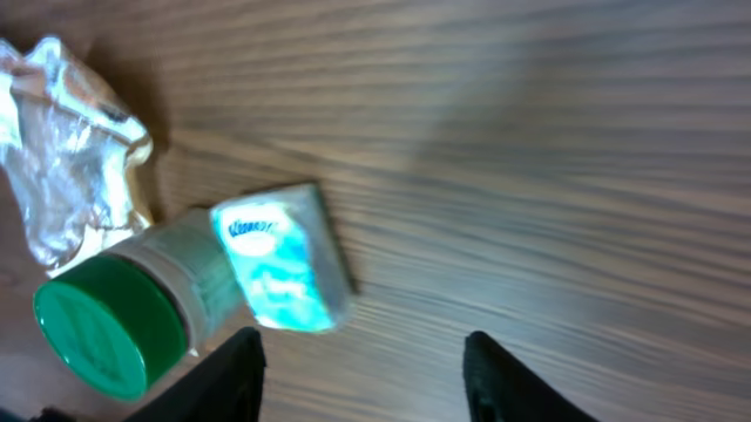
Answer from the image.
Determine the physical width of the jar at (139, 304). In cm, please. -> Maybe 6.2 centimetres.
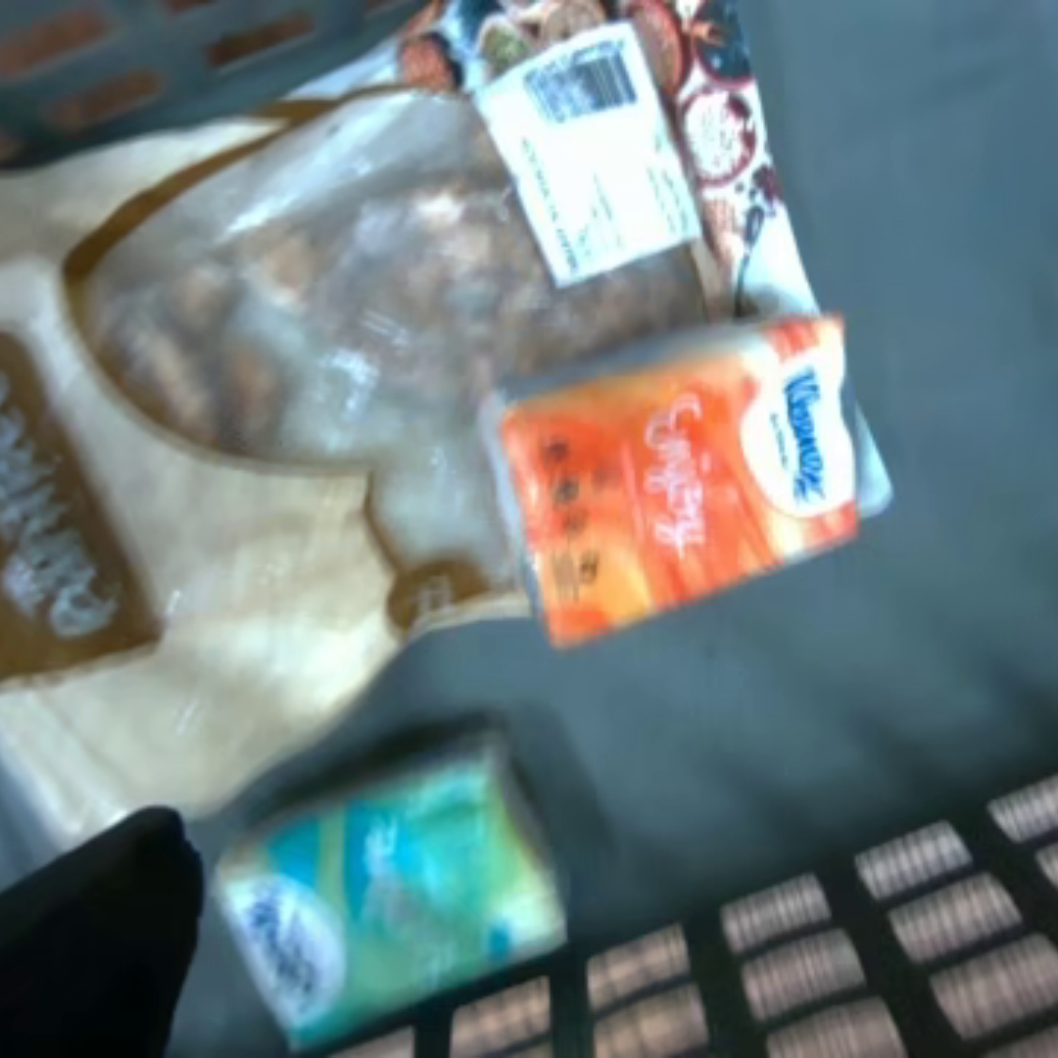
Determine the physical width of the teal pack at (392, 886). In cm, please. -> Maybe 5.3 centimetres.
